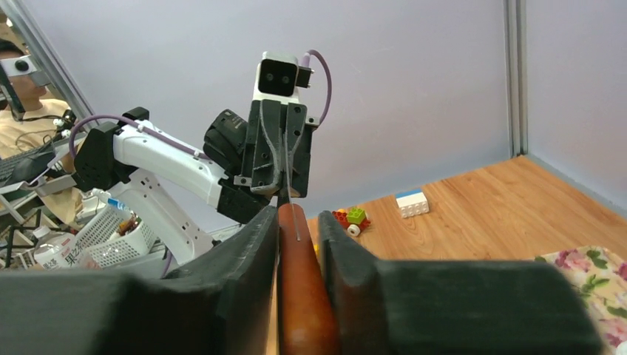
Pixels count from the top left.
Looking at this photo, what's the depth of the spot at [561, 154]? Answer in a sentence.
Answer:
Along the camera's viewing axis, the spot at [561, 154] is 0.698 m out.
If you measured straight from the spot at [189, 134] to the spot at [435, 123] with a ruler, what would you get? Answer in a sentence.
Answer:
In the real scene, the spot at [189, 134] and the spot at [435, 123] are separated by 0.635 m, point to point.
Please determine how far apart the spot at [432, 84] and the spot at [561, 154] are. Answer in a sentence.
Answer:
A straight line from the spot at [432, 84] to the spot at [561, 154] would be 0.323 m long.
Let me know the depth of the spot at [435, 123]. Answer in a sentence.
Answer:
The spot at [435, 123] has a depth from the camera of 0.817 m.
